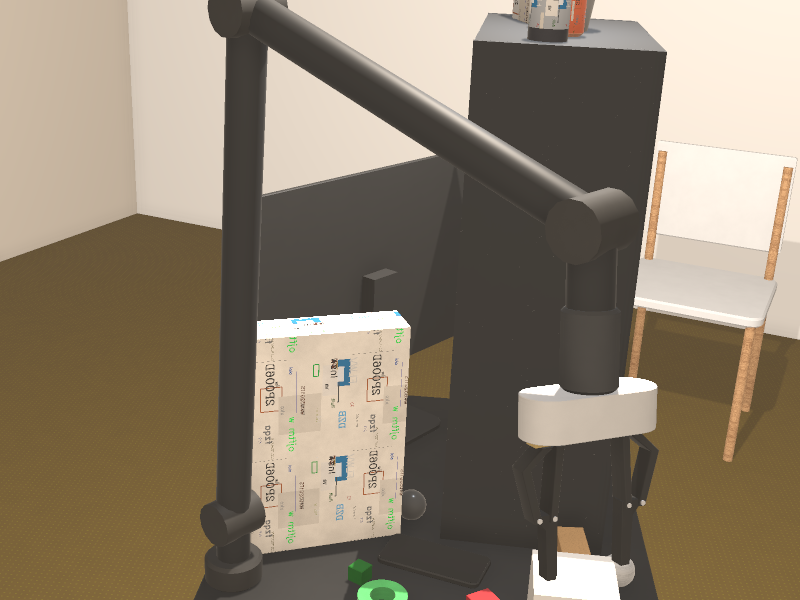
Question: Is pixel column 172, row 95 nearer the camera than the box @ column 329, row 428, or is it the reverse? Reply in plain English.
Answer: It's the box @ column 329, row 428.

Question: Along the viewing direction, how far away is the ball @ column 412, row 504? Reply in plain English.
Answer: The camera is 1.45 m from the ball @ column 412, row 504.

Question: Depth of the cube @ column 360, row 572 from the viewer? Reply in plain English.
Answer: Estimated at 1.31 m.

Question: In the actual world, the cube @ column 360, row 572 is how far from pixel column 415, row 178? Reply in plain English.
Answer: Close to 0.64 m.

